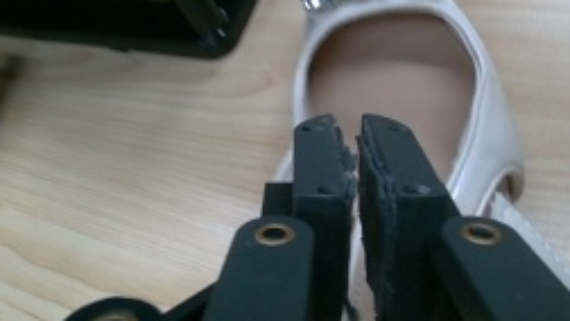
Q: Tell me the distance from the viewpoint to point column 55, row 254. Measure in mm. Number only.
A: 230
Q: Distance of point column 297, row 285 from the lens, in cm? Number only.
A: 6.1
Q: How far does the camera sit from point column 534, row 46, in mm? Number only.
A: 199
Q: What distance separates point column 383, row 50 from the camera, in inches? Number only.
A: 7.6
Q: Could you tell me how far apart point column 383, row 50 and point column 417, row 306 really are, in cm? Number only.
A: 13.3
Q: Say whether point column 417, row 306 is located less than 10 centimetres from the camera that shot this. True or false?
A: True.
